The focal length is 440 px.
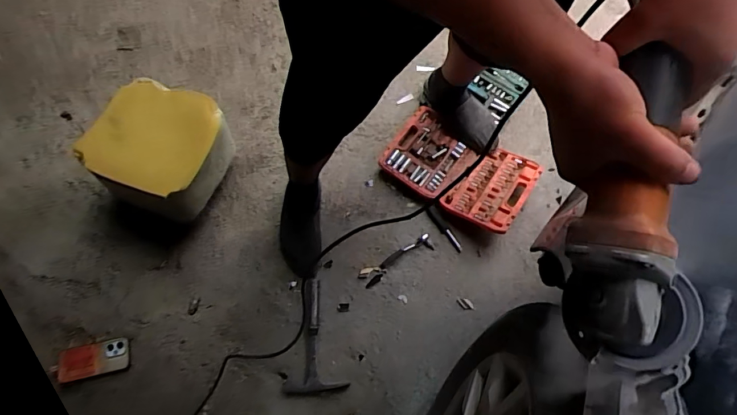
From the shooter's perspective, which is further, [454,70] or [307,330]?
[454,70]

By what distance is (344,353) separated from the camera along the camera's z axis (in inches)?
41.54

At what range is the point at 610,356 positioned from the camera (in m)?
0.406

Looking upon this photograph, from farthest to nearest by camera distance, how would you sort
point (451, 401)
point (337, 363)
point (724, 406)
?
point (337, 363), point (451, 401), point (724, 406)

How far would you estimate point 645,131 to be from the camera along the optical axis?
0.322 metres

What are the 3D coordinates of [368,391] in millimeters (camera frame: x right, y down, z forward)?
(-1, 433, 1033)

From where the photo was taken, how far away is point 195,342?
3.397 feet

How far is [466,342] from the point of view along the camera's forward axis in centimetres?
109.2

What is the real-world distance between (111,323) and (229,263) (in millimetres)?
292

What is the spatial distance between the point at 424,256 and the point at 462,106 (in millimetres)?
432

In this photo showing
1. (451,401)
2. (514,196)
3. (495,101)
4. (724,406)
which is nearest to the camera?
(724,406)

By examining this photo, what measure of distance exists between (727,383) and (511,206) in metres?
0.836

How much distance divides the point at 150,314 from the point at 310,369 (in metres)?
0.400

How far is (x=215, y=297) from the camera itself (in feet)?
3.537

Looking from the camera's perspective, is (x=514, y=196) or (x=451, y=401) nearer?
(x=451, y=401)

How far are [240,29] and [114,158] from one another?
2.337 ft

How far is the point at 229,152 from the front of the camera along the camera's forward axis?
1.136 meters

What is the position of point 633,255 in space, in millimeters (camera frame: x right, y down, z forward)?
(192, 34, 317)

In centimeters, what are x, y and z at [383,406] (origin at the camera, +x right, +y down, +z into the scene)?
(3.4, 46.5, 102.5)

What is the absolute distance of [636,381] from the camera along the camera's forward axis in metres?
0.372

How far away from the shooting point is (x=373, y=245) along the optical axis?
1153 mm

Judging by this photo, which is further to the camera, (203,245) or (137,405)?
(203,245)

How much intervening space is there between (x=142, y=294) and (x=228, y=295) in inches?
8.19
